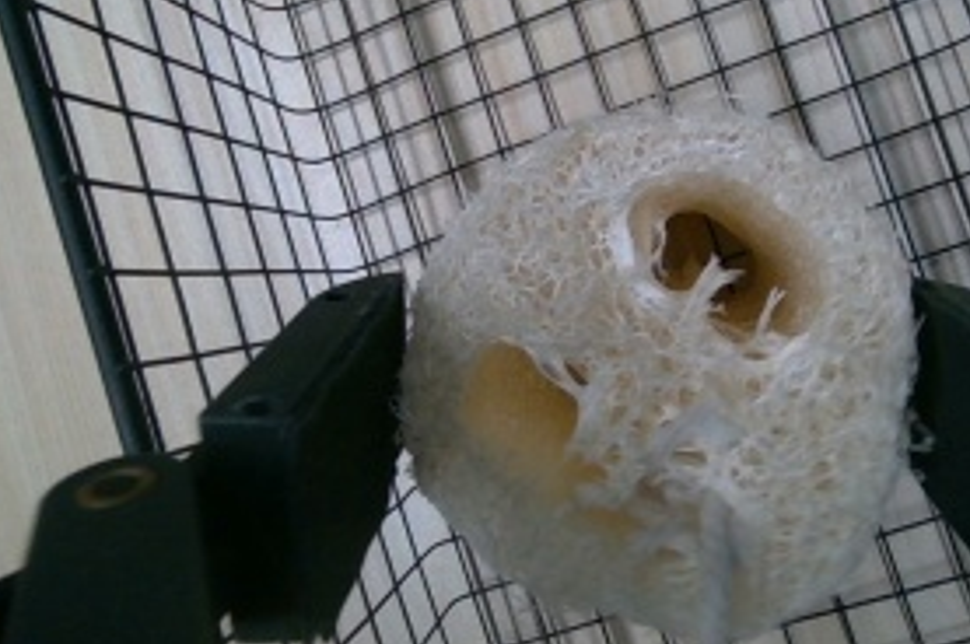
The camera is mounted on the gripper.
The vector from the pale loofah sponge near (656, 372) to the basket near (306, 22) has a length of 14.5cm.
The true width of the pale loofah sponge is 5.7cm.
